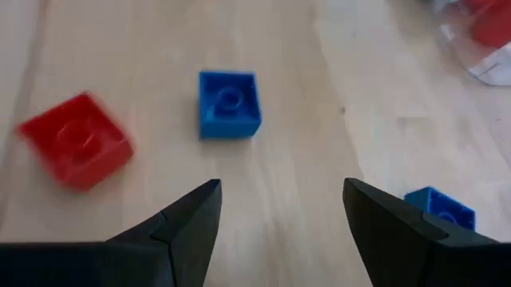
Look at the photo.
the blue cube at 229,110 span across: 1.3 in
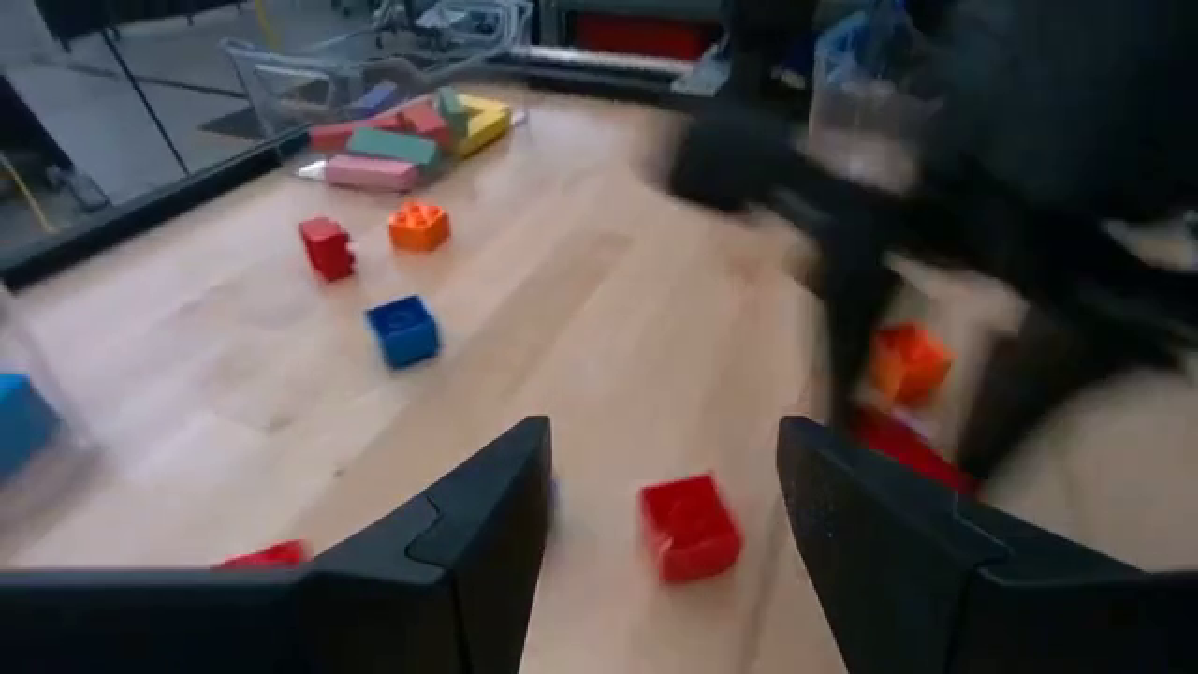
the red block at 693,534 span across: 1.3 in
